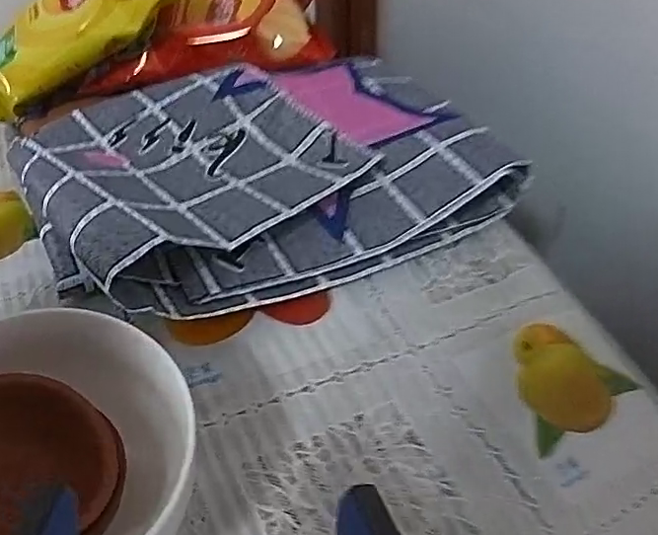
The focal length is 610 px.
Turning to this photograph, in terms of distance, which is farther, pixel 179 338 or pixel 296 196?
pixel 296 196

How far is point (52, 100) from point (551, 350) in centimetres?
40.0

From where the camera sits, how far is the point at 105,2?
0.39 m

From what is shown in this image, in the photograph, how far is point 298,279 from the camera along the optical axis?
30.1 cm

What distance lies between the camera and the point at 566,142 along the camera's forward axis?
1.475 ft

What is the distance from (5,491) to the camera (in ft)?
0.58

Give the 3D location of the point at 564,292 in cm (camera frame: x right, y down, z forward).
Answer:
(13.3, 1.1, 32.3)

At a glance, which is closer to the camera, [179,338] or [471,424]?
[471,424]

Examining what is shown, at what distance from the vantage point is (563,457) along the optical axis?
24.0cm

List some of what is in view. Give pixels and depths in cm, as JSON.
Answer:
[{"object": "folded grey checked cloth", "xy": [265, 193], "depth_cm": 32.1}, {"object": "white bowl", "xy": [157, 401], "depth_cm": 20.7}]

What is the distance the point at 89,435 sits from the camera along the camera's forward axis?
19.8 centimetres

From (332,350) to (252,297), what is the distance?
0.05 meters

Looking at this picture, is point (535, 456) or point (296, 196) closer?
point (535, 456)

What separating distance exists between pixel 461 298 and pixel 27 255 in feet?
0.81

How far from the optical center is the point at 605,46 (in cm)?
37.9

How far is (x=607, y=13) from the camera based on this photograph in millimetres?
366

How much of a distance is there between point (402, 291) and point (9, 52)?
1.111 feet

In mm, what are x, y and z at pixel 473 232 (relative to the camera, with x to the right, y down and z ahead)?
(81, -21, 336)
